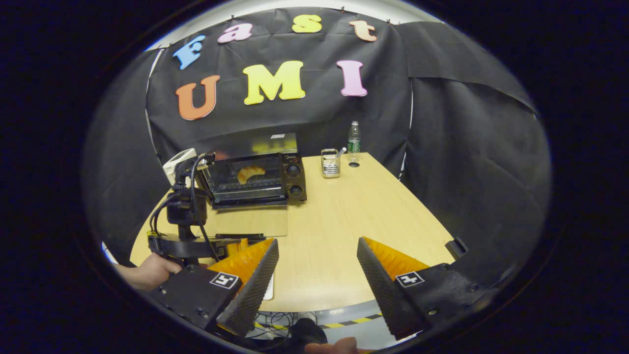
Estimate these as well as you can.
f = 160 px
- What depth does the camera see point (x=283, y=253) at?
a: 61 centimeters
b: 20 centimeters
c: 11 centimeters
d: 35 centimeters
- d
- What is the distance between the camera and point (x=396, y=245)?
a: 20 centimeters
b: 34 centimeters
- b
- Estimate depth: point (x=326, y=173).
a: 28 centimeters
b: 96 centimeters
c: 64 centimeters
d: 42 centimeters
- c
- Point (x=395, y=236) vs point (x=331, y=103): is the first one nearer the camera?
a: No
b: Yes
- b
- camera to point (x=362, y=193) distance pls
a: 54 centimeters
b: 97 centimeters
c: 175 centimeters
- a
